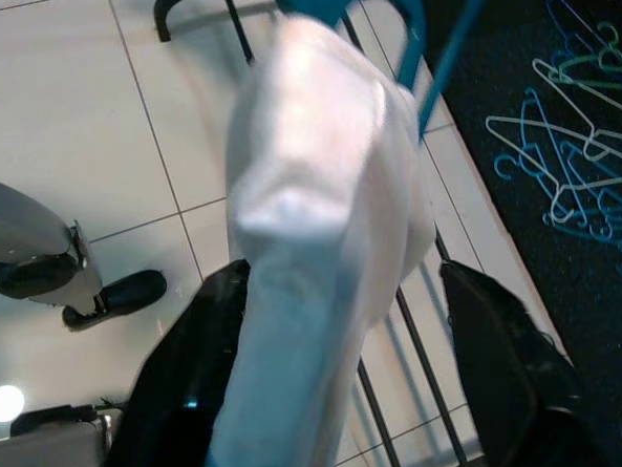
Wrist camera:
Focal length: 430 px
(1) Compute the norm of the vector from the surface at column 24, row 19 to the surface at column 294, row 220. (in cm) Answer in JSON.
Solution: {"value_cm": 114.5}
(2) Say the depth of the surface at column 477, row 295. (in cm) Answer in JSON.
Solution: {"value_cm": 9.4}
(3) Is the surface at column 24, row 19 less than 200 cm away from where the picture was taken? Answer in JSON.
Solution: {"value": true}
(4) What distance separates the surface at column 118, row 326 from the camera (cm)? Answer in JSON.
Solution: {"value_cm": 81.4}
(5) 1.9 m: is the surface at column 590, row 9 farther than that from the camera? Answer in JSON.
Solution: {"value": false}
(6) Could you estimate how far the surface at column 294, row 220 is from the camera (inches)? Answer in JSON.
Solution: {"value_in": 3.2}
